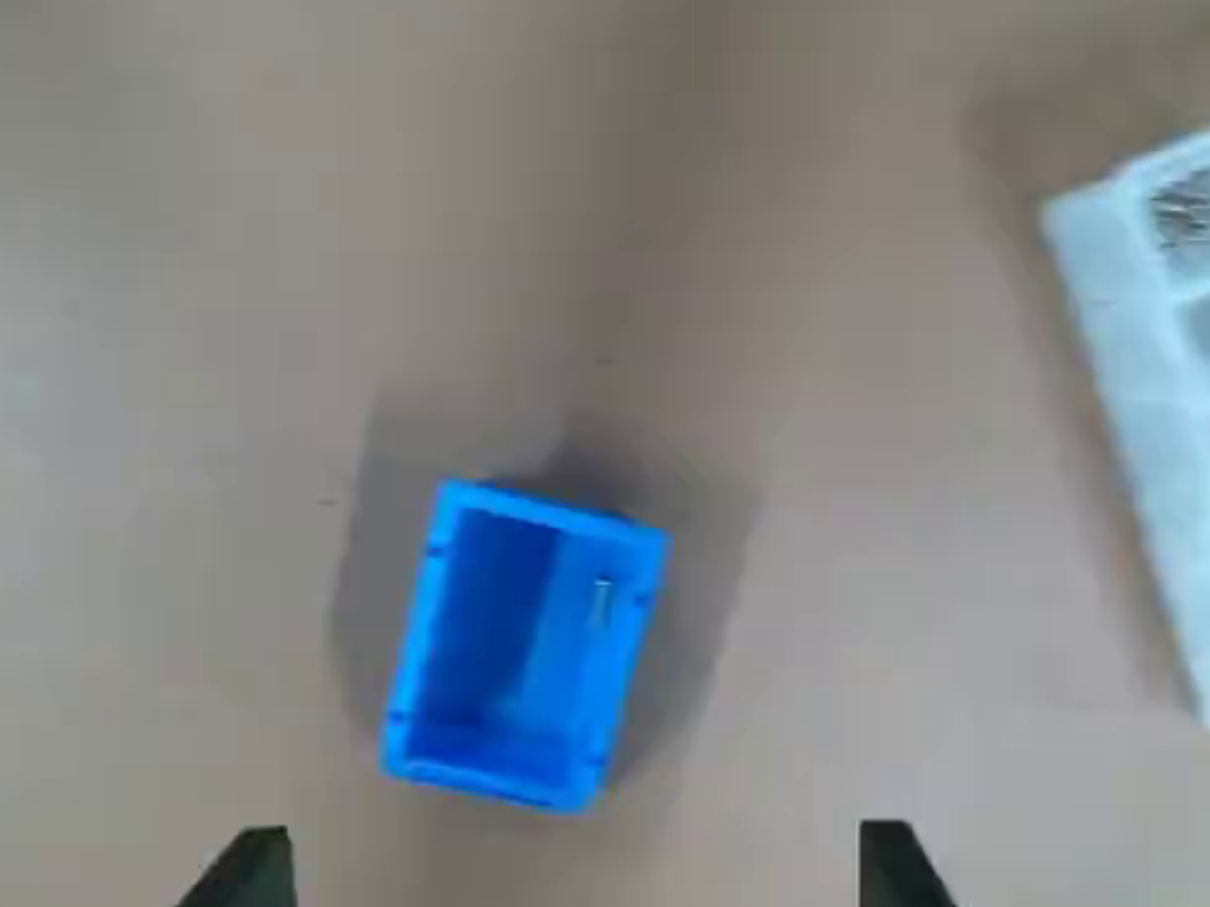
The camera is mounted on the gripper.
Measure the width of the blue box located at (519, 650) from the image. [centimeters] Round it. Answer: ~12 cm
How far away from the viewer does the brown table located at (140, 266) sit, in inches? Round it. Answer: ~20 in
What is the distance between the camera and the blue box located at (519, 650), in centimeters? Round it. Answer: ~55 cm
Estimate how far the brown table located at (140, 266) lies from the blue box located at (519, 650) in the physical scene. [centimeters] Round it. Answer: ~29 cm
